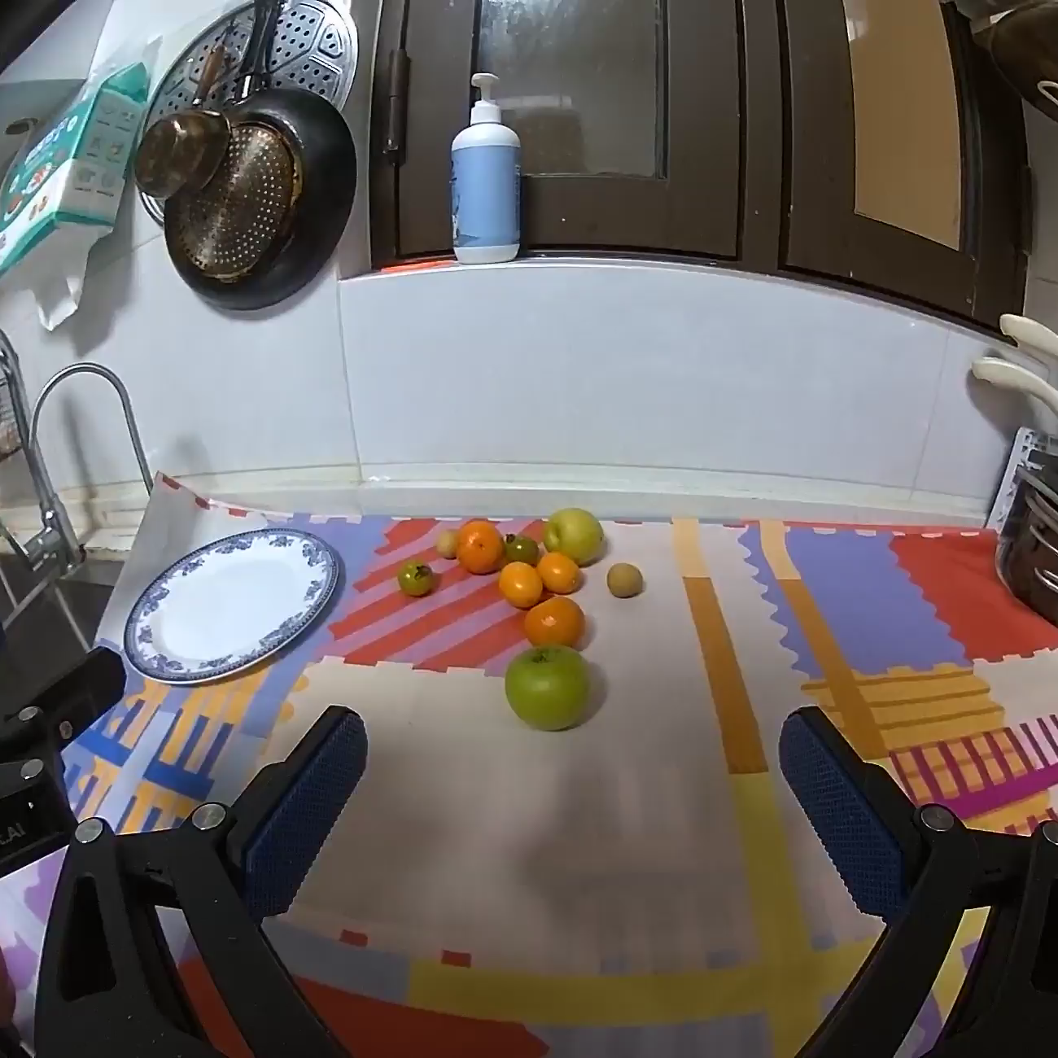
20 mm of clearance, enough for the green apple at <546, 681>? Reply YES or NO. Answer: NO
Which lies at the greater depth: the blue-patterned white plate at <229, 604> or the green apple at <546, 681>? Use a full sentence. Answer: Between the blue-patterned white plate at <229, 604> and the green apple at <546, 681>, the object deeper in the scene is the blue-patterned white plate.
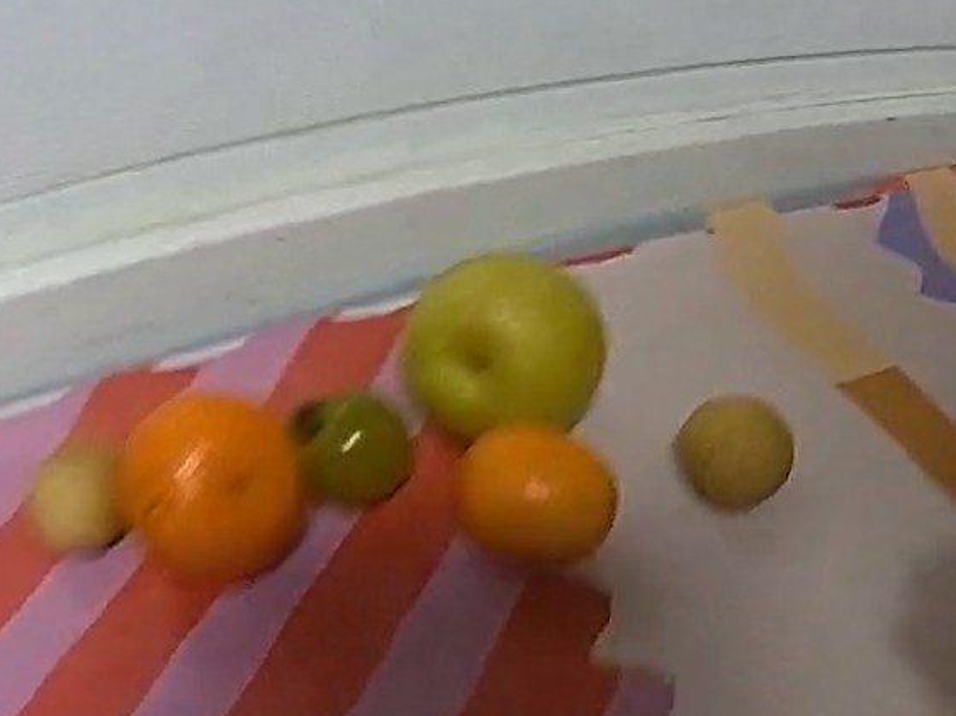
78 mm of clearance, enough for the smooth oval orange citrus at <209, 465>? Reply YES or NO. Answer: YES
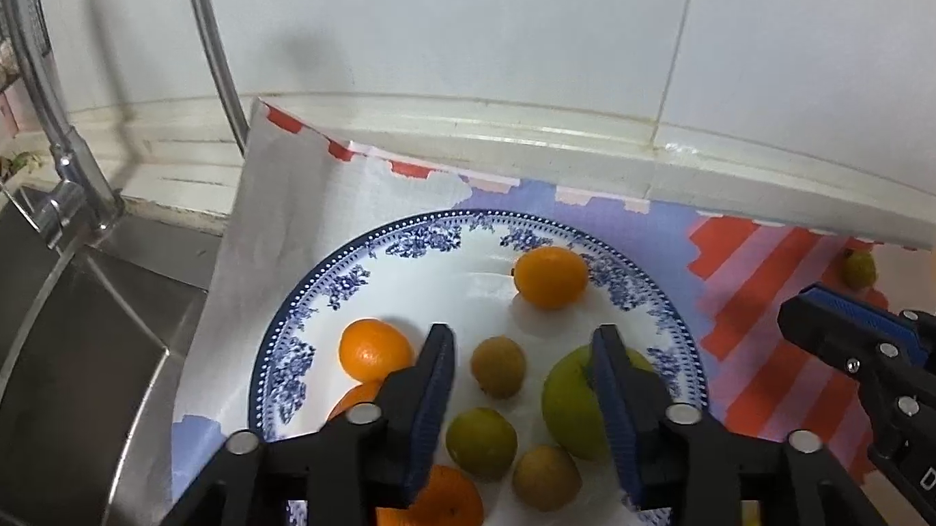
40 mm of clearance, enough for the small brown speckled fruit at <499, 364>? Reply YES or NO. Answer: YES
